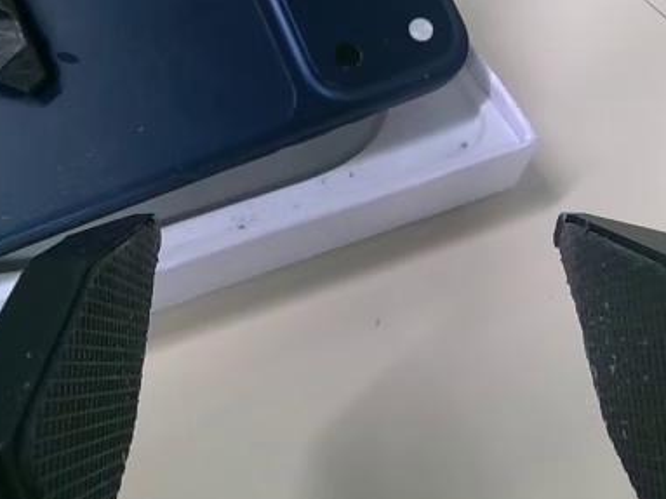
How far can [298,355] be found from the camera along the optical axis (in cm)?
16.0

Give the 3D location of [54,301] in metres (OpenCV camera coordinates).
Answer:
(-0.029, 0.005, 0.070)

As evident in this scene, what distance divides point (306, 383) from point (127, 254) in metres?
0.080

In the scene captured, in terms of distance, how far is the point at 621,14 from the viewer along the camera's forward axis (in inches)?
9.07

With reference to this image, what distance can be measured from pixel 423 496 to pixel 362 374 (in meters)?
0.028

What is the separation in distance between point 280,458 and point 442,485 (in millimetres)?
34

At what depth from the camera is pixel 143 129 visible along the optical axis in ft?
0.481

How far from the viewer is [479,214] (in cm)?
18.2

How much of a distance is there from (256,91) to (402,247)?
0.054 m

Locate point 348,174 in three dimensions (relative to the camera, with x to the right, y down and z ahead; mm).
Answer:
(4, -19, 172)

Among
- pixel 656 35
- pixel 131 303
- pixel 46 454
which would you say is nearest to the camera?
pixel 46 454

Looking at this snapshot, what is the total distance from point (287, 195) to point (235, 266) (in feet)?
0.070

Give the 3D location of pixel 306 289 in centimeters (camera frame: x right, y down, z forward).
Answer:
(-0.6, 0.9, 16.8)

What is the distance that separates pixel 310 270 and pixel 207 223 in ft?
0.094

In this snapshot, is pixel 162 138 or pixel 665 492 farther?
pixel 162 138

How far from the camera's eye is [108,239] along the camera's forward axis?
8.5 centimetres

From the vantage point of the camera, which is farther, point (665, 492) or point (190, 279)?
point (190, 279)

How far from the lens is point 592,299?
3.71 inches

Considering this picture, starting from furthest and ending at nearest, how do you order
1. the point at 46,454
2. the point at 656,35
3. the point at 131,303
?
1. the point at 656,35
2. the point at 131,303
3. the point at 46,454

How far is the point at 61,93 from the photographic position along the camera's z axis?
0.468 ft

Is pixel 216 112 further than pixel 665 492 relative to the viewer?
Yes

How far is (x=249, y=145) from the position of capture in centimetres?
15.4

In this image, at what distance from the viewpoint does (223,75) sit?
0.154m
